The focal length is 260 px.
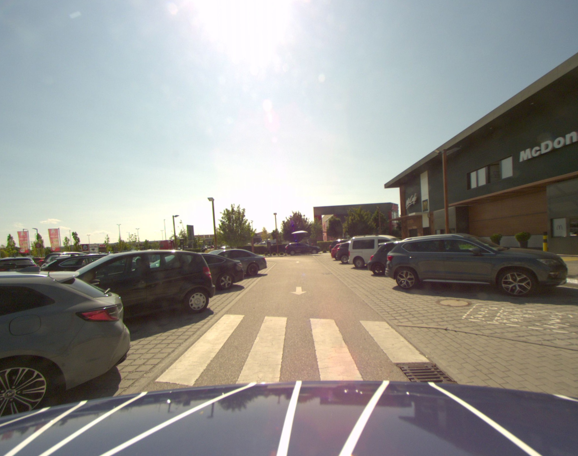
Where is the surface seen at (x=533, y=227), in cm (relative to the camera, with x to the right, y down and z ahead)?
(1544, -3, 1569)

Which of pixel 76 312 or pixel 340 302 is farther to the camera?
pixel 340 302

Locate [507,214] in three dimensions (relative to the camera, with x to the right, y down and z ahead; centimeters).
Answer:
(1548, -95, 1775)

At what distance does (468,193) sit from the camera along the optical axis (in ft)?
71.9

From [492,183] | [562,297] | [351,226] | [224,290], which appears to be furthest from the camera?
[351,226]

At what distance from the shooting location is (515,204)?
55.8 feet

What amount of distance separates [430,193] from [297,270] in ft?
67.5

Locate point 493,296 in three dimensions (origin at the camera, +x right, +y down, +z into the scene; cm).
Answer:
(553, 186, 657)

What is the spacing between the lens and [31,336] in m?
2.48

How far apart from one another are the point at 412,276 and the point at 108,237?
50.6 meters

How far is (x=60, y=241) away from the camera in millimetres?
47247

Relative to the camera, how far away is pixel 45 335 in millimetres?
2528

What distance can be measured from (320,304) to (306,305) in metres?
0.40

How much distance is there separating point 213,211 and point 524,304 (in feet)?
72.0

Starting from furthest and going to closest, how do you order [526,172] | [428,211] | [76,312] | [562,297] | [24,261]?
[428,211] → [526,172] → [24,261] → [562,297] → [76,312]

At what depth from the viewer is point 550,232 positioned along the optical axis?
44.0 ft

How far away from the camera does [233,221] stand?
23118 mm

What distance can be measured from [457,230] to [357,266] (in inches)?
512

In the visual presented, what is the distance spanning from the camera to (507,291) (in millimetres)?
5896

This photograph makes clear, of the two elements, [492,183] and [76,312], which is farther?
[492,183]

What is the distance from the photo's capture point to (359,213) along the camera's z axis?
4009cm

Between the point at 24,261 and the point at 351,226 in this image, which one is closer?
the point at 24,261

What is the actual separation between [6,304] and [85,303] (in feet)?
2.32
